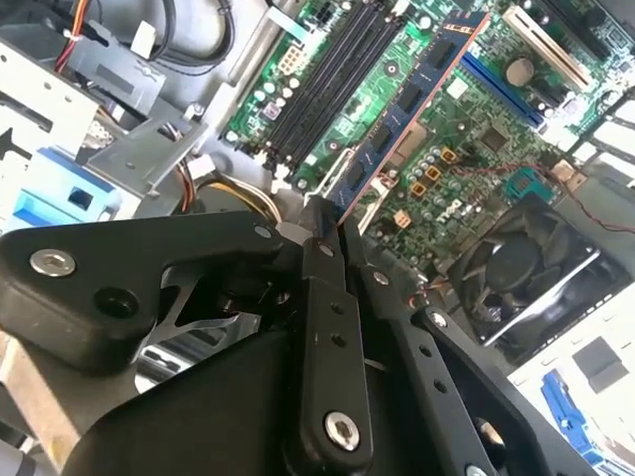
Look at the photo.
delta depth the surface at (443, 229) vs the surface at (324, 382) in centimetres? Leave out the unit. -> 32.1
Of the two, the surface at (242, 230) and the surface at (291, 205), which is closest to the camera? -> surface at (242, 230)
Camera-to-surface at (31, 225) range in centimetres? Leave out the unit. -> 22.1
Quick one: depth of the surface at (342, 8) in centimetres? Leave out the unit. -> 30.0
How far is the surface at (550, 79) from me, looking through this camera in centimetres? Leave out the unit. -> 32.5
